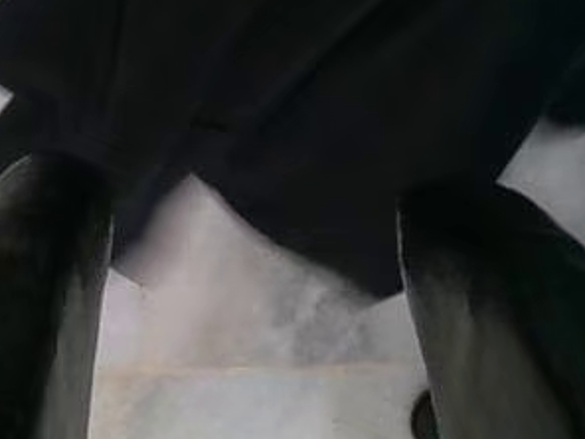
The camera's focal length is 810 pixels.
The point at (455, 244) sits 9 cm from the camera.
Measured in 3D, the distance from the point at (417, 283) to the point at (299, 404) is 61 cm.
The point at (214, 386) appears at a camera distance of 69 cm.
